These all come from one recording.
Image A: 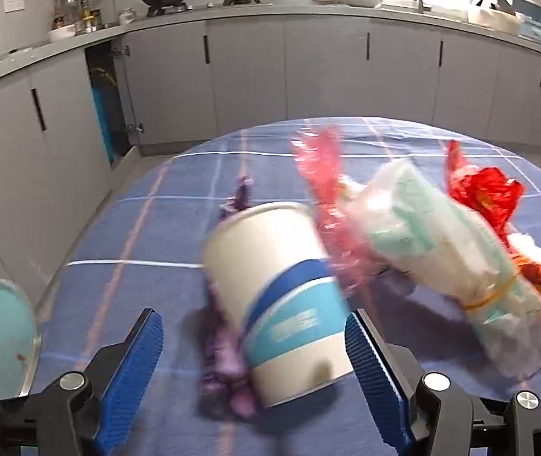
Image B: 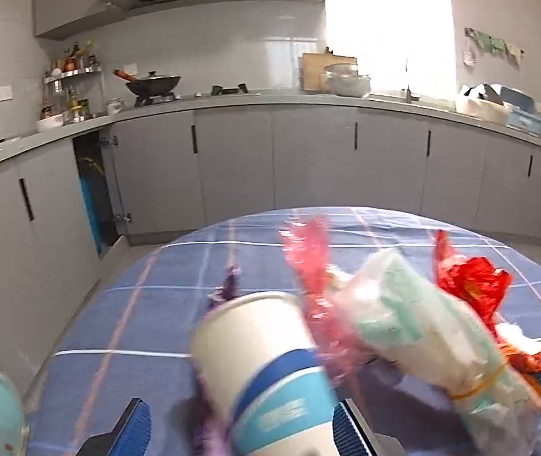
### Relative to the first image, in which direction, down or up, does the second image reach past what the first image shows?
up

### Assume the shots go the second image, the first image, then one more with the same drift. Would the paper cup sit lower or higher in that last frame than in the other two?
higher

